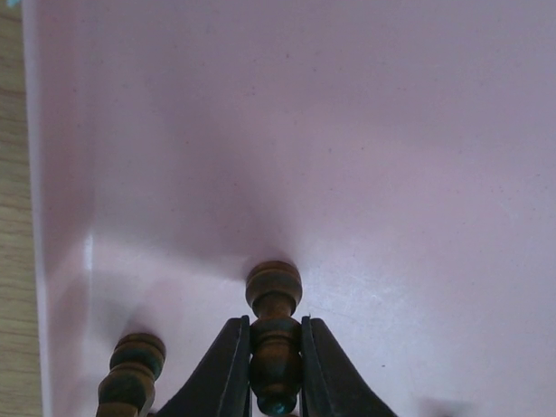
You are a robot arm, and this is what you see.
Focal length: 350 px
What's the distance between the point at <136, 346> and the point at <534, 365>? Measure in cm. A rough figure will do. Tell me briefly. About 15 cm, straight-line.
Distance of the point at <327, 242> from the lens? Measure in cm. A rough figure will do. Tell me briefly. Roughly 11 cm from the viewpoint.
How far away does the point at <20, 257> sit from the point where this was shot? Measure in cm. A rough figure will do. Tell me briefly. Looks like 10 cm.
